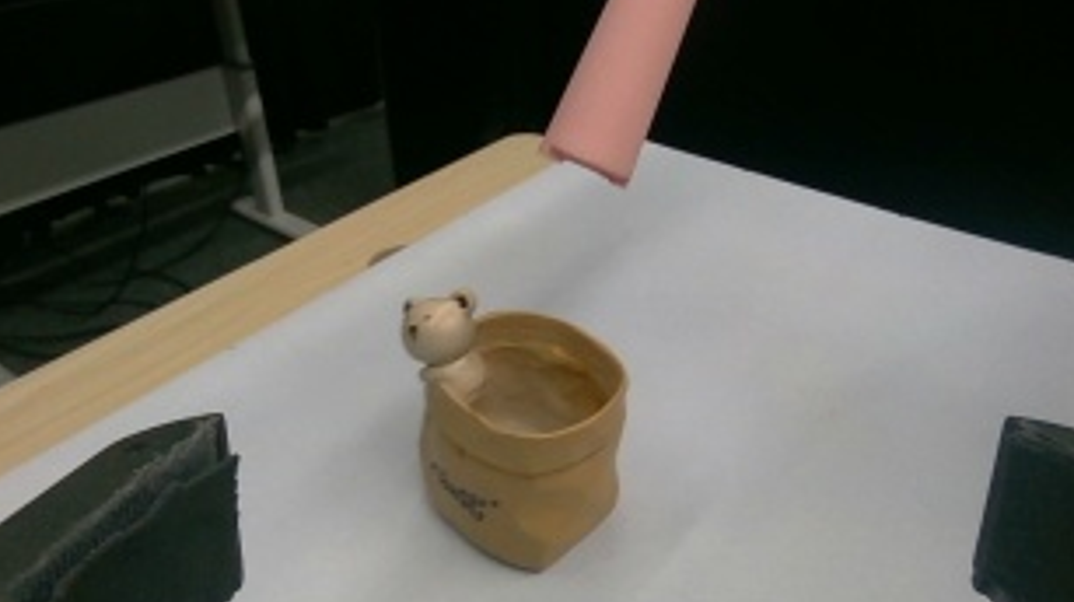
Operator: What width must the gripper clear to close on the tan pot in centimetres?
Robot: 7.4 centimetres
